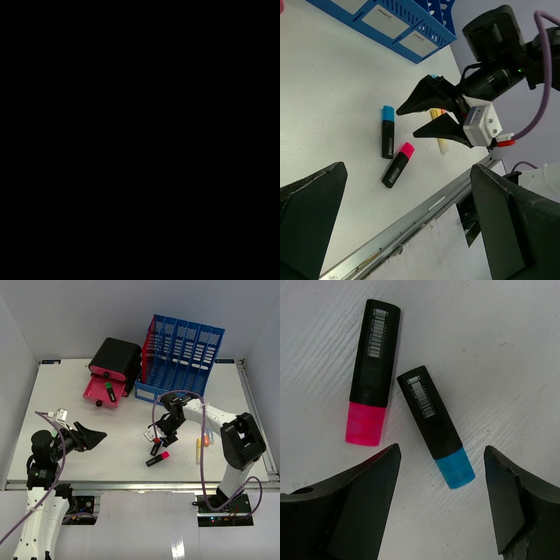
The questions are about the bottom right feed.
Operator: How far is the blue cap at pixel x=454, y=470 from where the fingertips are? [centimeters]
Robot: ~4.8 cm
